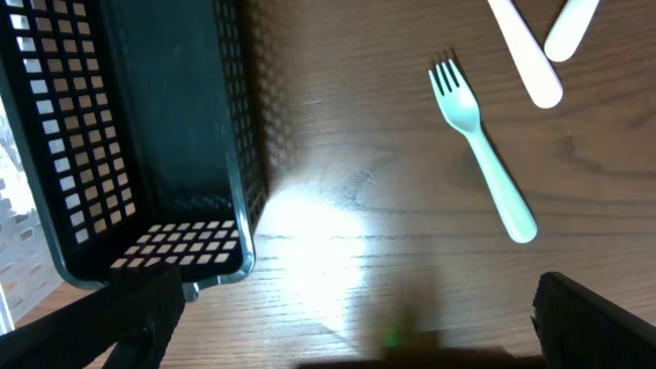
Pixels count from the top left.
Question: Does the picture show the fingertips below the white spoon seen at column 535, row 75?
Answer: Yes.

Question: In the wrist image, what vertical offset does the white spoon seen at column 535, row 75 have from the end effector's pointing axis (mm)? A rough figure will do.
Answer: Up: 14 millimetres.

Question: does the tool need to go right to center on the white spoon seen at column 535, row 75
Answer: Yes.

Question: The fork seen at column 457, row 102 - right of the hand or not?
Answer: Yes.

